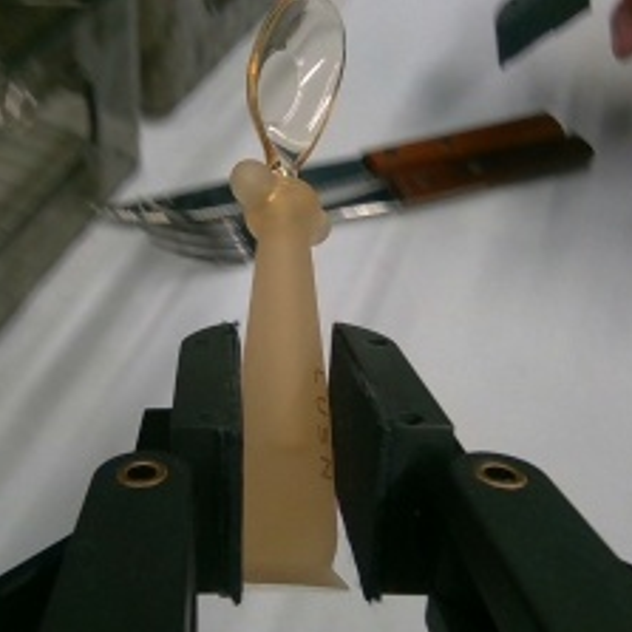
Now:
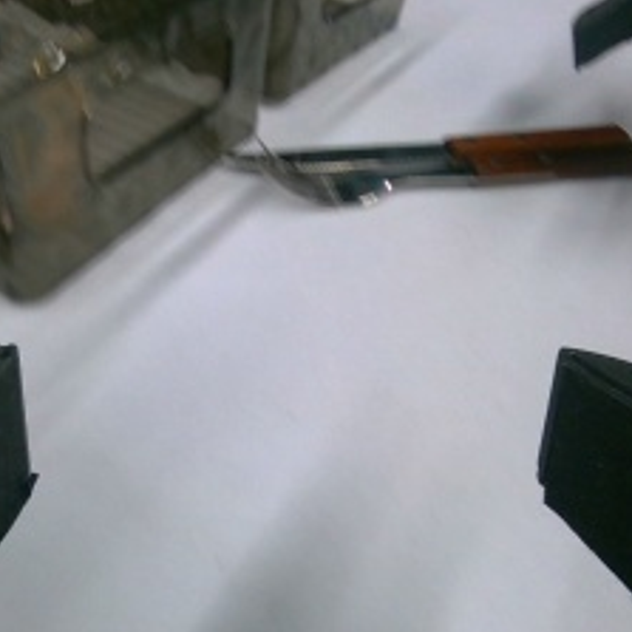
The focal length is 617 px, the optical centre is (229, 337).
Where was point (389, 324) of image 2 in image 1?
hidden
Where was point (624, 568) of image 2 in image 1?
on the gripper
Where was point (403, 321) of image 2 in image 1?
hidden
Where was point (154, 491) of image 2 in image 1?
out of view
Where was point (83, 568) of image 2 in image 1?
out of view
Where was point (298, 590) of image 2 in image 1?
out of view
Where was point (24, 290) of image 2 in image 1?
out of view
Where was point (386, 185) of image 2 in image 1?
hidden
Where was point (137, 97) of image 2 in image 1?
out of view
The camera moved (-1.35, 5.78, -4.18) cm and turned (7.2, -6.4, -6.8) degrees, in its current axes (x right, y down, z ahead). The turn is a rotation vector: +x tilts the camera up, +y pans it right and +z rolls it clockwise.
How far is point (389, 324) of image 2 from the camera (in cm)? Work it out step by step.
In image 1: hidden, so can't triangulate
Depth by eye ≈ 22.0 cm
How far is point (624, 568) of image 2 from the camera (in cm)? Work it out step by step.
In image 1: it moves with the camera, so can't triangulate
Depth by eye ≈ 7.8 cm
